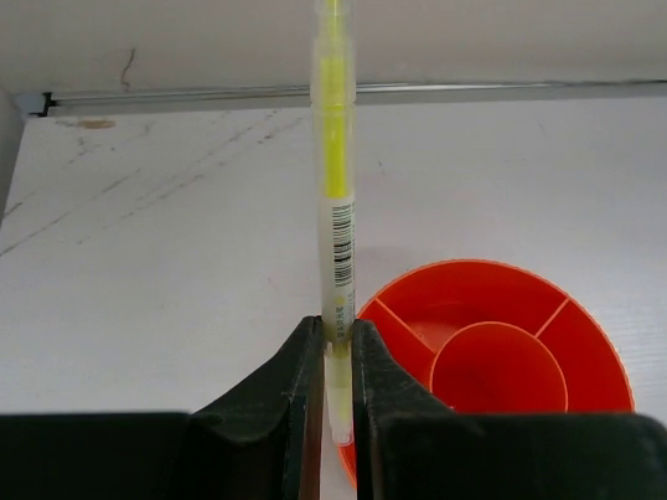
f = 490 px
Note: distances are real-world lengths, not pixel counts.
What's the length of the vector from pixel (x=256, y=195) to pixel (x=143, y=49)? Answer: 0.157 m.
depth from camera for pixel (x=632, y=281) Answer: 0.352 m.
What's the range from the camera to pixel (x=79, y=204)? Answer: 0.386 m.
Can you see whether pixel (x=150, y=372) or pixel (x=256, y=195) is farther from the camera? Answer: Pixel (x=256, y=195).
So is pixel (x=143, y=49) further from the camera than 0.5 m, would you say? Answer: No.
